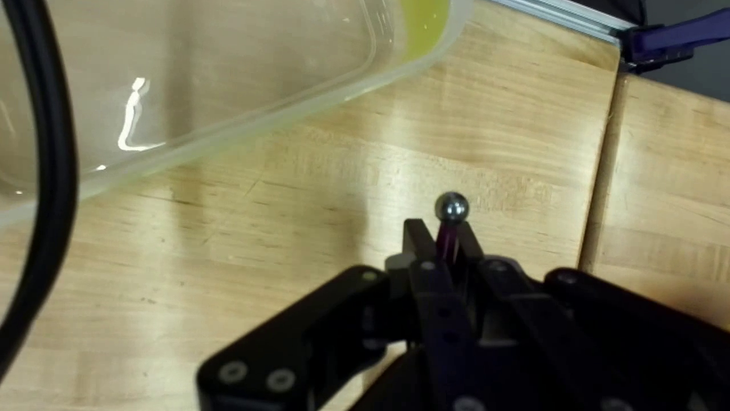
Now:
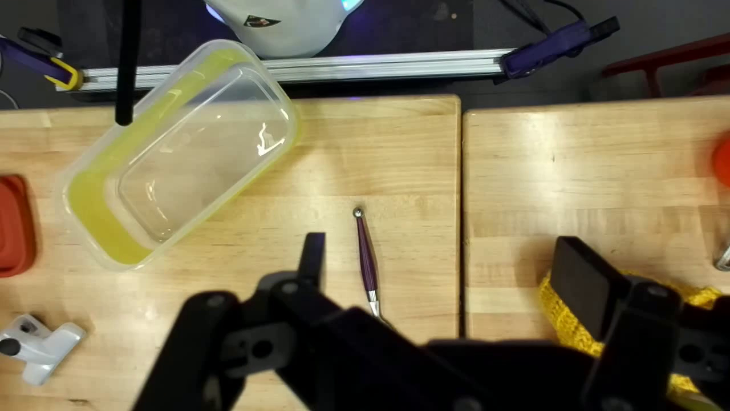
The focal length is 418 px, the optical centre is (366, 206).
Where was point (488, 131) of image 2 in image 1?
[646, 110]
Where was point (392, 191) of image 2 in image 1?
[506, 165]
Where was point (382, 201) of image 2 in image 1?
[488, 178]
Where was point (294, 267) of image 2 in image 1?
[311, 270]
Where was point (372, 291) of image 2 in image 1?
hidden
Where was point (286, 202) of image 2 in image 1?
[326, 141]
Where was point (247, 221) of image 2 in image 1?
[237, 160]
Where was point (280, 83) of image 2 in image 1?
out of view
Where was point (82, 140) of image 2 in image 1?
out of view
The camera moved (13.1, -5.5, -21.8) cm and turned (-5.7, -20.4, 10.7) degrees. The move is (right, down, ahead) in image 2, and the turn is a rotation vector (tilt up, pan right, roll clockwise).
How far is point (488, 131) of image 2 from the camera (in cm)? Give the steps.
In image 1: (646, 110)
Lens distortion: small
Without the rotation = (646, 110) rotated by (5.7, 20.4, -10.7) degrees = (924, -79)
Shift in x = 924 − 488 = 436 px
Pixels from centre = 924 − 366 = 558 px
Depth = (focal length × move right − pixels from centre × move ahead) ÷ shift = (418 × 13.1 − 558 × (-21.8)) ÷ 436 = (5475.8 − (-12164.4)) ÷ 436 = 17640.2 ÷ 436 = 40.5 cm
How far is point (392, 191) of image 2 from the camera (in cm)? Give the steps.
In image 1: (506, 165)
Lens distortion: small
Without the rotation = (506, 165) rotated by (5.7, 20.4, -10.7) degrees = (690, 61)
Shift in x = 690 − 392 = 298 px
Pixels from centre = 690 − 366 = 324 px
Depth = (focal length × move right − pixels from centre × move ahead) ÷ shift = (418 × 13.1 − 324 × (-21.8)) ÷ 298 = (5475.8 − (-7063.2)) ÷ 298 = 12539 ÷ 298 = 42.1 cm
